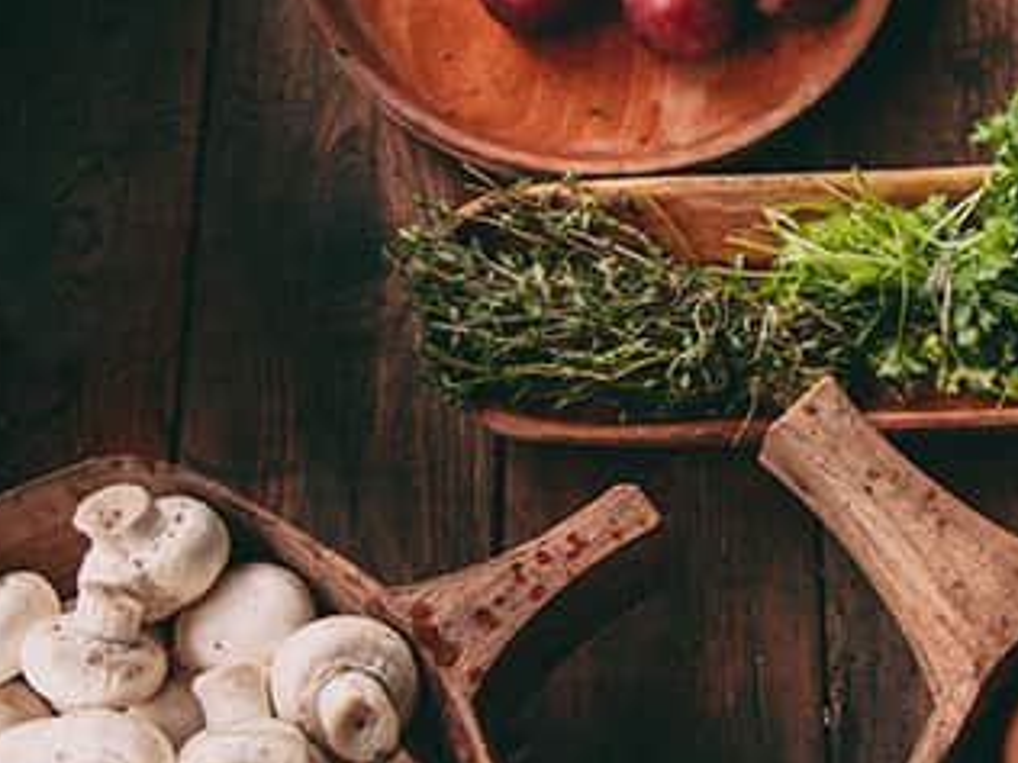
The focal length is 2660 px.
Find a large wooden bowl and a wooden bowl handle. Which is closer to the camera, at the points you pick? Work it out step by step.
Large wooden bowl: pixel (739, 217), depth ≈ 79.4 cm
Wooden bowl handle: pixel (916, 542), depth ≈ 69.6 cm
Comparison: 69.6 < 79.4
Closer to the camera: wooden bowl handle
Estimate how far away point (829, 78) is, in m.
0.812
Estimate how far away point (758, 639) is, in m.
0.785
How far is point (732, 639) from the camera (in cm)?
78.6
